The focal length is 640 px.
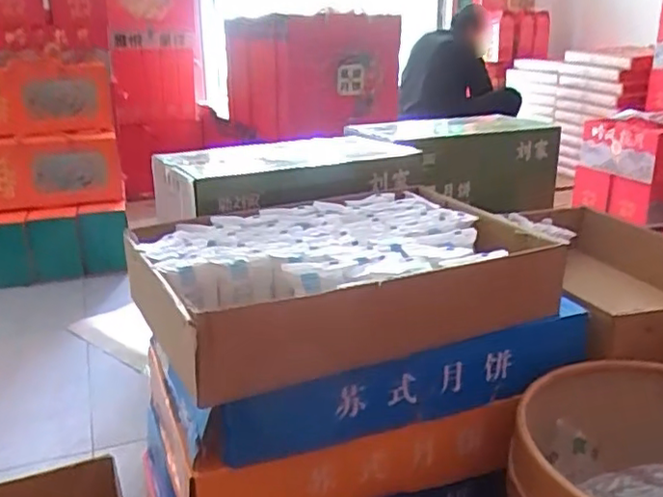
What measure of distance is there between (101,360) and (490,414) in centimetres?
120.7

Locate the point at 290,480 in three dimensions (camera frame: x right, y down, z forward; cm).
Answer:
(-4.3, 24.4, 67.1)

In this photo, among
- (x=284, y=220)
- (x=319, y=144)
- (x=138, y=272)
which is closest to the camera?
(x=138, y=272)

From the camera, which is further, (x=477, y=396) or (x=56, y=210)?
(x=56, y=210)

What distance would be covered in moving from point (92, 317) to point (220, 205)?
4.148ft

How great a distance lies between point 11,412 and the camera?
1655 millimetres

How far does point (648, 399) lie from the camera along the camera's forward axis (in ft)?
2.487

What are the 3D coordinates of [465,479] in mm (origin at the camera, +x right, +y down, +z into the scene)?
(161, 277, 765)

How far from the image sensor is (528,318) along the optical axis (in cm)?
75.8

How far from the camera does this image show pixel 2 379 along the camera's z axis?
1808 millimetres

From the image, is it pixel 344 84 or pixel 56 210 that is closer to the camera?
pixel 56 210

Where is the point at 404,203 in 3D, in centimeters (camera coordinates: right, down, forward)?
(10.8, -6.7, 94.6)

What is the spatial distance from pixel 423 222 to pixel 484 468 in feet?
1.090

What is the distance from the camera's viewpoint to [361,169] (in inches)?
42.41

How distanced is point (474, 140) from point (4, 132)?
161.2 centimetres

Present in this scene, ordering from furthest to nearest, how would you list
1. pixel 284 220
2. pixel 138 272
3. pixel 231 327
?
pixel 284 220 → pixel 138 272 → pixel 231 327

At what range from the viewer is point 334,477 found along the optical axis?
2.270 feet

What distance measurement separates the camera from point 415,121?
143.1 cm

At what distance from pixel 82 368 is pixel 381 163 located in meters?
1.020

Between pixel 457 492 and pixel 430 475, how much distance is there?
0.171 ft

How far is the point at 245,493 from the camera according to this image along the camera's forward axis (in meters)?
0.656

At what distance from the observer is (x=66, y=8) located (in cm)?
214.4

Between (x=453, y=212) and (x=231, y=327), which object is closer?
(x=231, y=327)
